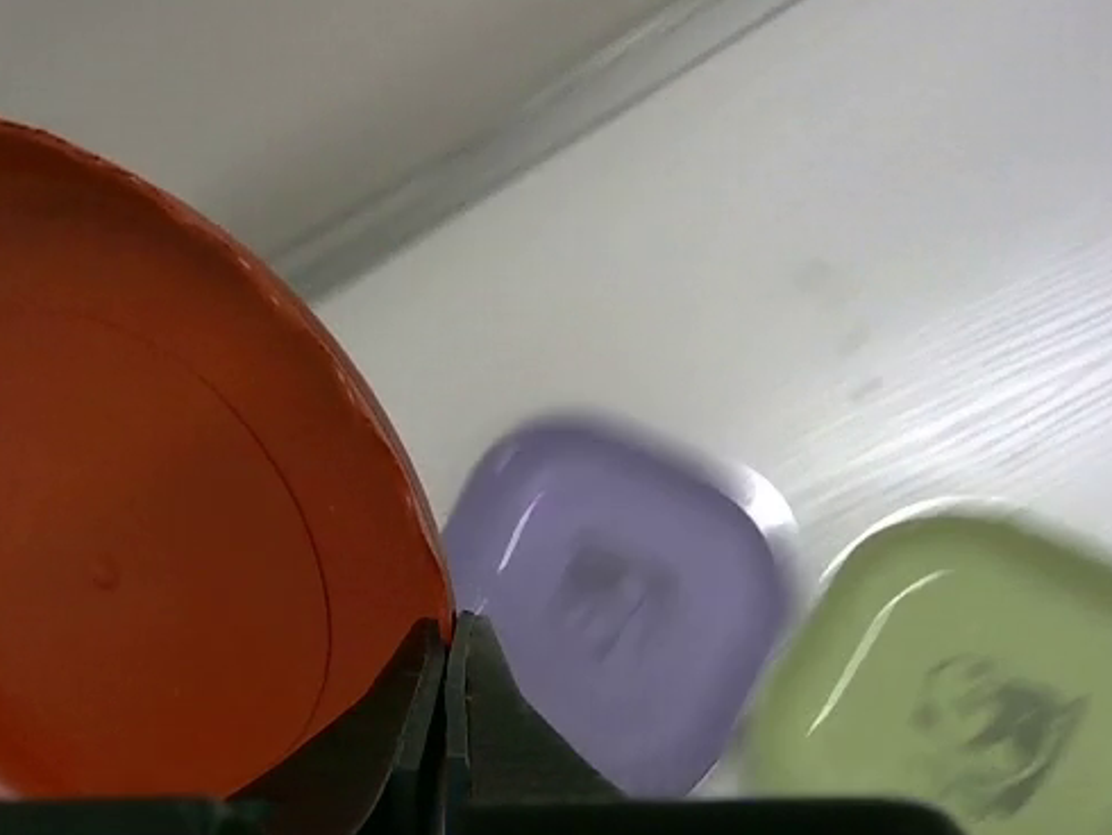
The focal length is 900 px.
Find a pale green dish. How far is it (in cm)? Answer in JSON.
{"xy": [986, 672], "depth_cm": 33.1}
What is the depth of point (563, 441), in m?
0.38
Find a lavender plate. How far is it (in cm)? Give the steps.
Position in the image: (622, 561)
Endpoints: (455, 515), (762, 668)
Apparent size = sqrt((762 - 455)^2 + (668 - 515)^2) = 343 px
Physical size ≈ 14.3 cm
Depth = focal length * physical size / apparent size = 900 * 14.3 / 343 = 37.5 cm
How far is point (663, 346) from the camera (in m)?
0.40
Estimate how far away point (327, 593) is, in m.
0.16
